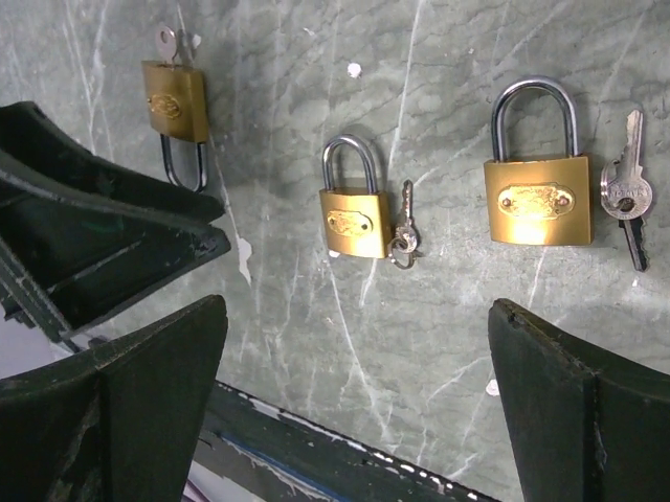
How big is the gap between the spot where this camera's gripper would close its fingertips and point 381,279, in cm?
8.5

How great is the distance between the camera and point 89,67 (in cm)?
34.9

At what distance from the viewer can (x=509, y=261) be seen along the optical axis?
0.182 meters

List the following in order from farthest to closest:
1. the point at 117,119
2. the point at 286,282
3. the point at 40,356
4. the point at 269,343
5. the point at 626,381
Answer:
the point at 40,356 → the point at 117,119 → the point at 269,343 → the point at 286,282 → the point at 626,381

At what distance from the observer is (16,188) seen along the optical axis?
193 mm

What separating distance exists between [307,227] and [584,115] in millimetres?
152

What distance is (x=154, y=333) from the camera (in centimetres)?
11.2

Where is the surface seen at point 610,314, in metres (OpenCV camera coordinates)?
(0.104, 0.024, 0.162)

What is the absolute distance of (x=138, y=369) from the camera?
0.098m

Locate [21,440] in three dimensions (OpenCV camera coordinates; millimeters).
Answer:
(-44, 27, 67)

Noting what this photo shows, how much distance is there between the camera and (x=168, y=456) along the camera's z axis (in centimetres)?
11.1

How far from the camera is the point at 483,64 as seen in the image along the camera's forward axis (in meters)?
0.161

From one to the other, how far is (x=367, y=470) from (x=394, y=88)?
242mm

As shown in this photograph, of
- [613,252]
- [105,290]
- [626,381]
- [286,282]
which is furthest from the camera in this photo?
[286,282]

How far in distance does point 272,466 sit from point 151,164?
26.0cm

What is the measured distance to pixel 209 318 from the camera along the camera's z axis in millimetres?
140

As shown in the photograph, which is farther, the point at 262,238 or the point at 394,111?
the point at 262,238

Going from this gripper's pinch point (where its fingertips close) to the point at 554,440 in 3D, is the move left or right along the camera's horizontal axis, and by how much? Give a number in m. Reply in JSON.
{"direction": "right", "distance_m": 0.038}

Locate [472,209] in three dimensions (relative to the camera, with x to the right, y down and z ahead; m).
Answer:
(0.057, -0.017, 0.185)

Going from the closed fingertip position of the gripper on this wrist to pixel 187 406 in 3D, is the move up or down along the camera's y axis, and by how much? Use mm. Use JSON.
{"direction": "down", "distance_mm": 23}

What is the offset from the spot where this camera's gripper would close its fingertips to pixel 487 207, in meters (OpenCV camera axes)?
(0.054, -0.036, 0.031)

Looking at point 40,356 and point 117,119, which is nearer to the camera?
point 117,119

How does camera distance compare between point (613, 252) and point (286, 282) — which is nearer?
point (613, 252)

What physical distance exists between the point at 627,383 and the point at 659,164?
10.1 cm

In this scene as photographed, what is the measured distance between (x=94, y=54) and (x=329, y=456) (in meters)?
0.334

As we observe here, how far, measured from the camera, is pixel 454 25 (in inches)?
6.43

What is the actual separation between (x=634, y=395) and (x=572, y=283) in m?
0.118
